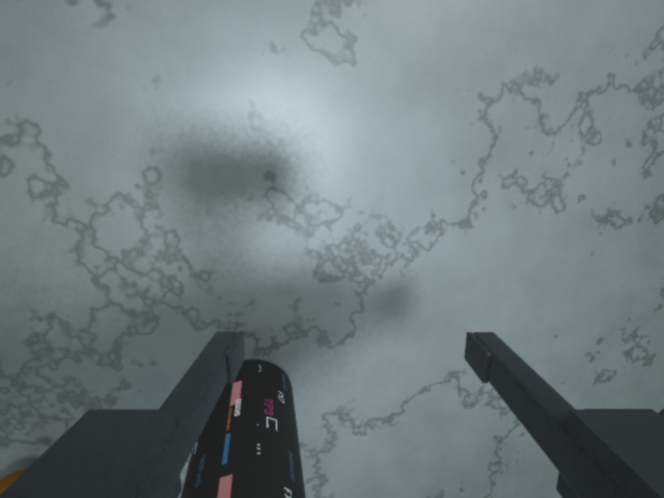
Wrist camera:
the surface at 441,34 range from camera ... 7 inches
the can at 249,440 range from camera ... 6 inches
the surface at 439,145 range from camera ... 8 inches
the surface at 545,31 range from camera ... 8 inches
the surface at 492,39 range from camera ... 7 inches
